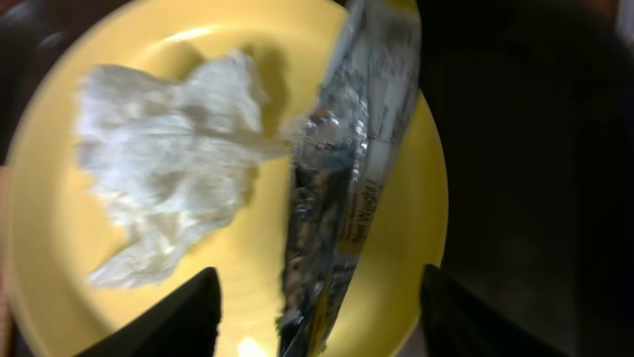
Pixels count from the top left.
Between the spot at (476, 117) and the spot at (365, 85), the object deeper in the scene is the spot at (476, 117).
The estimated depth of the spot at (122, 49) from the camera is 14 centimeters.
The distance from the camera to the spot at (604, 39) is 13 centimeters.
